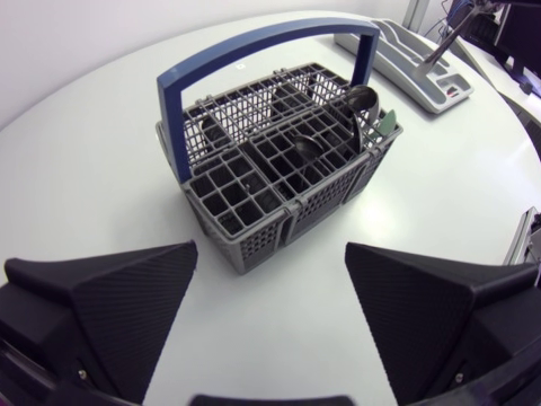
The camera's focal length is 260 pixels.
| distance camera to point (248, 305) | 0.266 metres |
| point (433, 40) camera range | 1.104 metres |
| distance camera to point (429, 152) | 0.392 metres |
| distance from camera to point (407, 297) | 0.064 metres |
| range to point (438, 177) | 0.366 metres |
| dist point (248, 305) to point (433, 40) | 1.732 metres |
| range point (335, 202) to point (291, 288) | 0.110 metres |
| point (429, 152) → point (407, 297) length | 0.428 metres |
